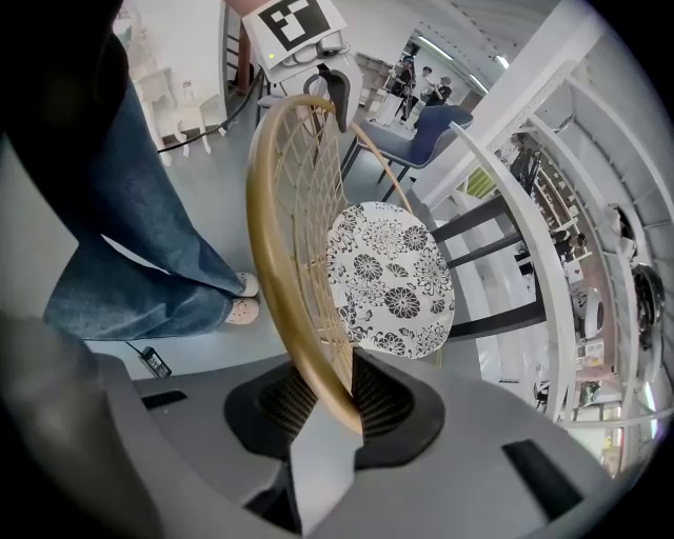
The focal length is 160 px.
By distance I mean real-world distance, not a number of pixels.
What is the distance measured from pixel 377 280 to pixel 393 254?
0.359 feet

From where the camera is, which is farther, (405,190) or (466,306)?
(405,190)

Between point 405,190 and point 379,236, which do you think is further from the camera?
point 405,190

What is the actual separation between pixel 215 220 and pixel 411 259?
999 millimetres

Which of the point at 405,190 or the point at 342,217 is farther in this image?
the point at 405,190

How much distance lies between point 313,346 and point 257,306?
721mm

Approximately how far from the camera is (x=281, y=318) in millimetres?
64

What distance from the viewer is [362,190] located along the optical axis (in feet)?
3.749

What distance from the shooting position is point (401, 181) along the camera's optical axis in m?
1.314

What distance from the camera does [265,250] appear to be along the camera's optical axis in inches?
2.53

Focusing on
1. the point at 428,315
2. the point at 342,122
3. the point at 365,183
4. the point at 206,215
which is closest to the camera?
the point at 342,122

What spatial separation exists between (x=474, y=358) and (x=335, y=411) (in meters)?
1.446

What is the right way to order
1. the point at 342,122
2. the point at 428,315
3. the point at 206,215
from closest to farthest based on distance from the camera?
1. the point at 342,122
2. the point at 428,315
3. the point at 206,215

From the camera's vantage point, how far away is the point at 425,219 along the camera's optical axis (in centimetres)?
121.0

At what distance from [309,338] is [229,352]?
2.672ft

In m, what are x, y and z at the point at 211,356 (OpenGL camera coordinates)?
(-0.601, -0.415, -0.575)

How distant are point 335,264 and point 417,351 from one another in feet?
0.797

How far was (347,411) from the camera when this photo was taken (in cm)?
7.2

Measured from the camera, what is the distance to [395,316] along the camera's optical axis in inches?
12.33

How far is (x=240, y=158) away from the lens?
0.912 m

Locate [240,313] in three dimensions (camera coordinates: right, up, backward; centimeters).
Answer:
(-42.9, -19.6, -62.1)

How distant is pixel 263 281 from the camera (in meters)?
0.064

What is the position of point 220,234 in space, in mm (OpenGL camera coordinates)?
(-645, 189, -746)
